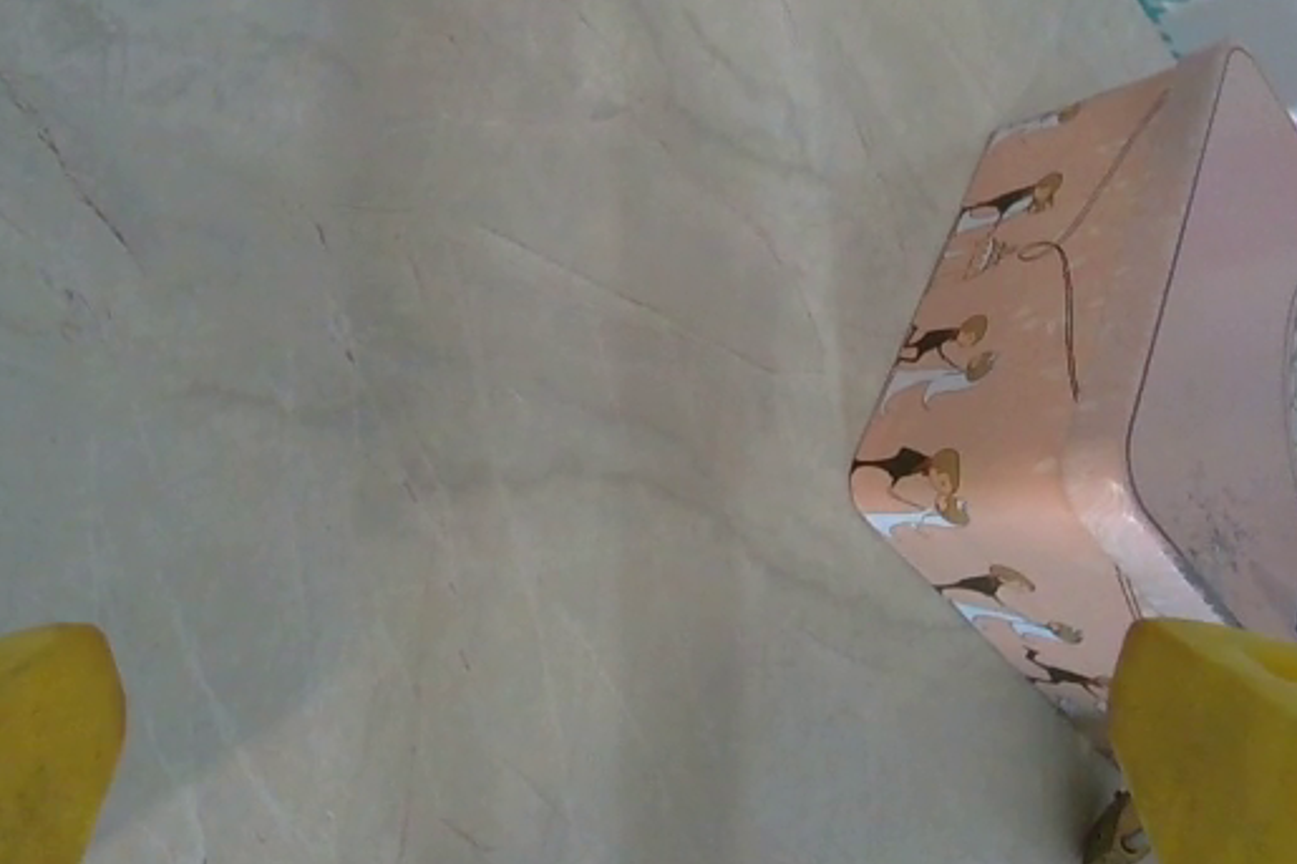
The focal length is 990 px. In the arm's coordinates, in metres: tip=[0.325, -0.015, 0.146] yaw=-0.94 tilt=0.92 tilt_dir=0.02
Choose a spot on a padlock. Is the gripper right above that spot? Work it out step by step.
Padlock: at (1109, 845)
Where the gripper would land: (219, 620)
Offset right in the image ~ 0.274 m
Offset up in the image ~ -0.079 m
Image right, in the arm's axes = (cos(yaw), sin(yaw)) = (cos(-0.94), sin(-0.94)) = (0.590, -0.808)
Image up, in the arm's axes = (-sin(yaw), cos(yaw)) = (0.808, 0.590)
Move = offset right * image right + offset up * image up = 0.274 * (0.590, -0.808) + (-0.079) * (0.808, 0.590) = (0.098, -0.268) m
Target = tip + move = (0.325, -0.015) + (0.098, -0.268) = (0.423, -0.283) m
Length of the move = sqrt(0.098**2 + (-0.268)**2) = 0.285 m
Lined up (within 0.02 m)? 0.285 >= 0.02, so no
